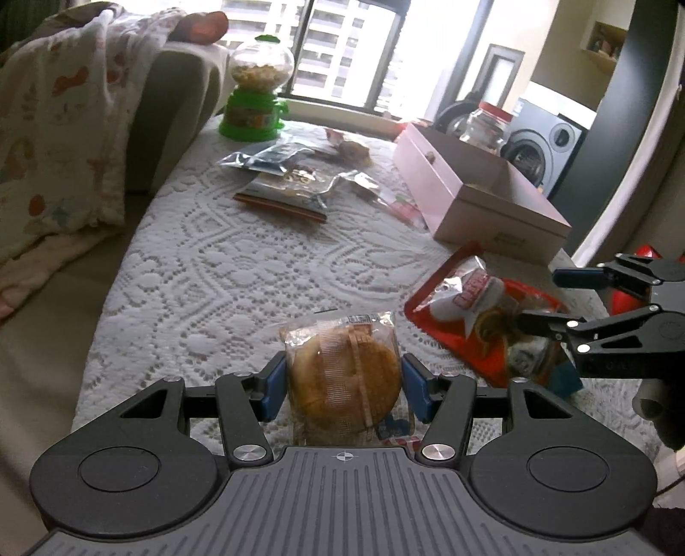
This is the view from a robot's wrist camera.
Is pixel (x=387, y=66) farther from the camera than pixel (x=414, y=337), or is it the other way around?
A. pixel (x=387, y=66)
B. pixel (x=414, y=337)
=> A
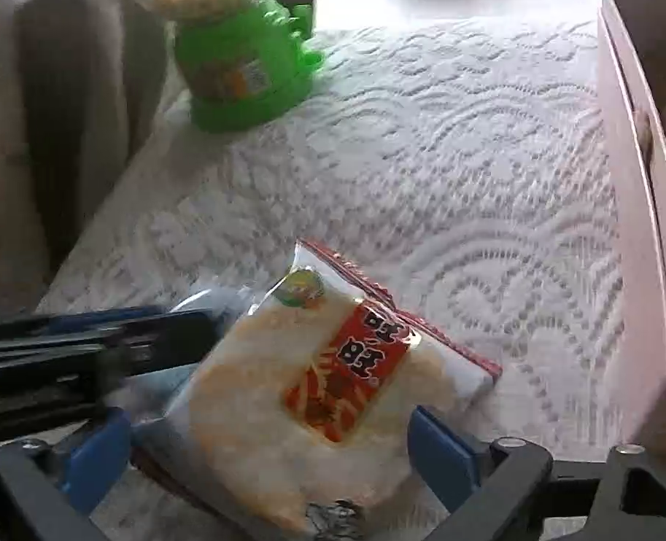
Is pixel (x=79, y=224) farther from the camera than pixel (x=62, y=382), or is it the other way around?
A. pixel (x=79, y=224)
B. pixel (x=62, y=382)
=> A
